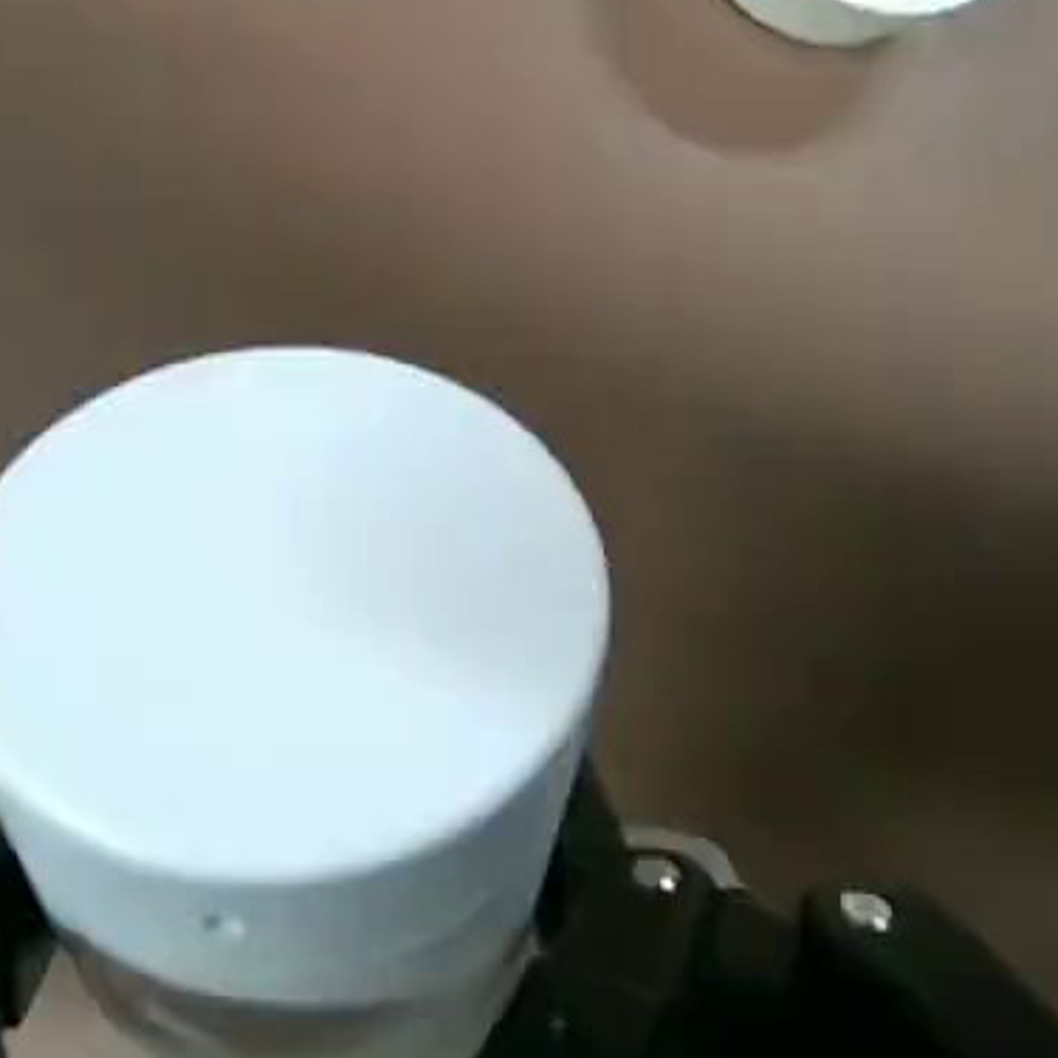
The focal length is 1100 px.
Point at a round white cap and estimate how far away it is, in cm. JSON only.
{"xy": [275, 619], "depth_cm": 9.1}
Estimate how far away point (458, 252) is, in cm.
37.4
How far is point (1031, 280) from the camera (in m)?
0.40
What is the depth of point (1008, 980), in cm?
9.0
